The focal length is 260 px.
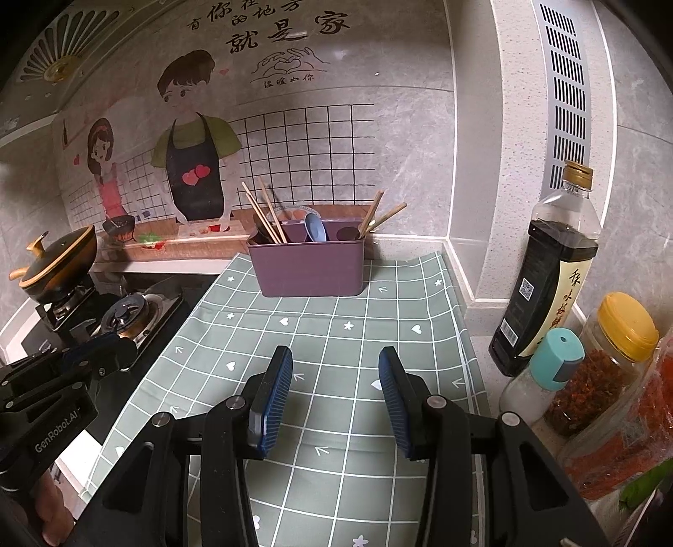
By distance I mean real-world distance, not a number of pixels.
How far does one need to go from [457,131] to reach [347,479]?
0.522 m

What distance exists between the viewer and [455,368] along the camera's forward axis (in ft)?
0.954

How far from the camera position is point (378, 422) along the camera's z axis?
25.1cm

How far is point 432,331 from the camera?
35.2 centimetres

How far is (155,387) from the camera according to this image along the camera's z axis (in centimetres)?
28.2

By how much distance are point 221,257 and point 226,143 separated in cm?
27.1

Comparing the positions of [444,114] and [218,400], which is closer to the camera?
[218,400]

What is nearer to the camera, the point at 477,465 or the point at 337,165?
the point at 477,465

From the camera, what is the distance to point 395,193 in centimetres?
45.3

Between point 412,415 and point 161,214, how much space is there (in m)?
0.725

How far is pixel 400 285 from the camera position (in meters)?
0.453

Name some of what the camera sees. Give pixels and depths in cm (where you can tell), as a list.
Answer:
- teal-capped bottle [542, 378]: 17.4 cm
- yellow-lidded jar [605, 357]
- soy sauce bottle [547, 274]: 19.1 cm

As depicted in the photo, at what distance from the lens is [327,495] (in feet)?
0.610

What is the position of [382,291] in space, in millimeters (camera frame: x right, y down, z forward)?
(82, 10, 443)

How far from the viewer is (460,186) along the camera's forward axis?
15.12 inches

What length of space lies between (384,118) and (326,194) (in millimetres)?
184

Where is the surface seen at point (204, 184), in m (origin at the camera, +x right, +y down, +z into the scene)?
(-0.294, -0.229, 0.495)

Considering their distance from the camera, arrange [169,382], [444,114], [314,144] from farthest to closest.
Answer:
[314,144] → [444,114] → [169,382]
